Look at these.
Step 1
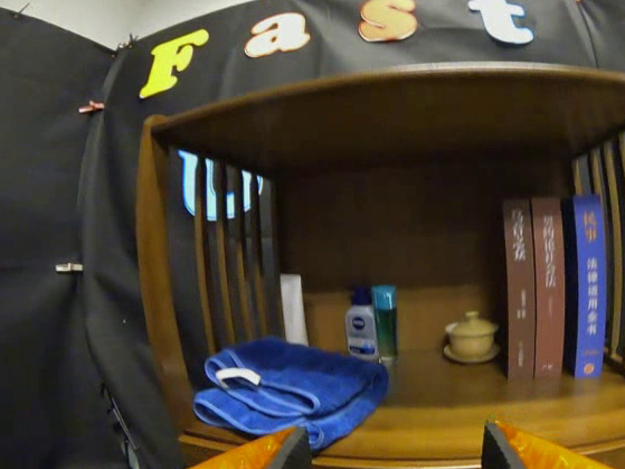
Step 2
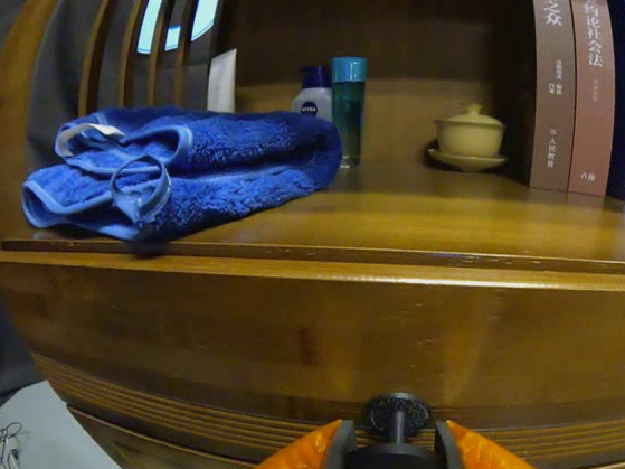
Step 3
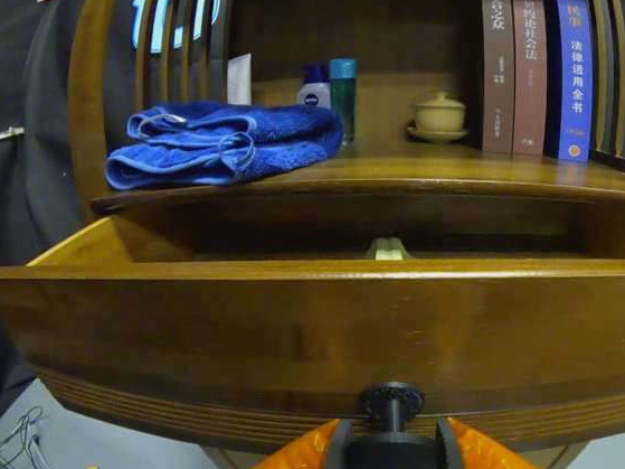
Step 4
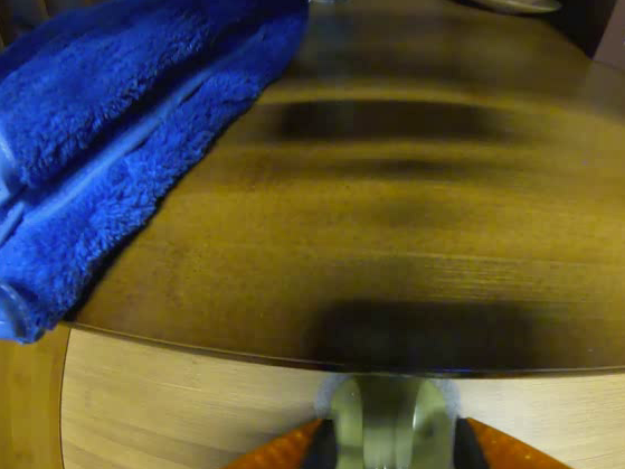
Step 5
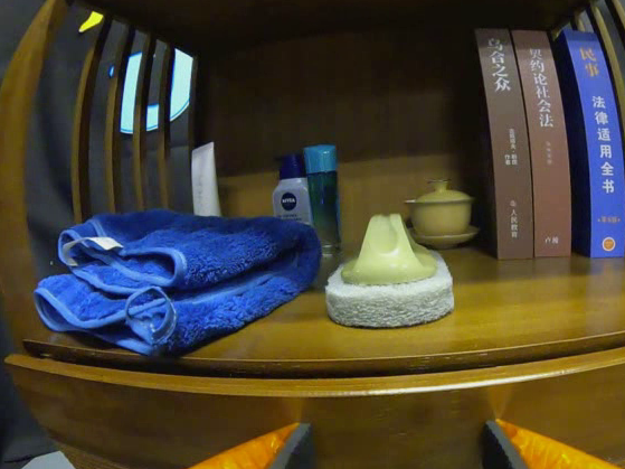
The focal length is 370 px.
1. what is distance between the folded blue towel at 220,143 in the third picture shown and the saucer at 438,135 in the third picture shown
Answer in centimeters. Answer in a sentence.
I get 30.0 cm.
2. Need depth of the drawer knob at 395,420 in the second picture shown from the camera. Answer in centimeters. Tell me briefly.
About 11.4 cm.
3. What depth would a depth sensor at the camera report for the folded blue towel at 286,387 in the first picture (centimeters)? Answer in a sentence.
It's about 34.4 cm away.
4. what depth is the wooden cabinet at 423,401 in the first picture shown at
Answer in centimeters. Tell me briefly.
Around 37.3 cm.
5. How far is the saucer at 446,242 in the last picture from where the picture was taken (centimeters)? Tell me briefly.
Somewhere near 37.1 cm.
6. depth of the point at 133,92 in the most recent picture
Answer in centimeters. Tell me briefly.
About 38.3 cm from the camera.
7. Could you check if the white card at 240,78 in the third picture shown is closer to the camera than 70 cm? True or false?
true
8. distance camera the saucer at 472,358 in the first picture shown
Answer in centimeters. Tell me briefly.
About 46.3 cm from the camera.
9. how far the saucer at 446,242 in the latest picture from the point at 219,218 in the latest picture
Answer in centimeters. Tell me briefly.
About 23.2 cm apart.
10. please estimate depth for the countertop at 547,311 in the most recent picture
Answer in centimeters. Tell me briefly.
Roughly 16.0 cm from the viewpoint.
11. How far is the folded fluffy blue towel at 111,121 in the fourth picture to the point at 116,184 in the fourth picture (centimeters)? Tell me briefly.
Close to 2.3 cm.
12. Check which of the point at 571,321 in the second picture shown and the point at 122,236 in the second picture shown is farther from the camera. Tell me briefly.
the point at 122,236 in the second picture shown
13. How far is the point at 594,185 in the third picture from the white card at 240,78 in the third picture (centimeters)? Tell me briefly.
About 47.1 cm.
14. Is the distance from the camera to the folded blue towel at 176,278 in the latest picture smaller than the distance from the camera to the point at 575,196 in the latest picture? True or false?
true
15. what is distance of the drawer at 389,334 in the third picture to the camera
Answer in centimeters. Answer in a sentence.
It's roughly 12.5 cm from the lens.
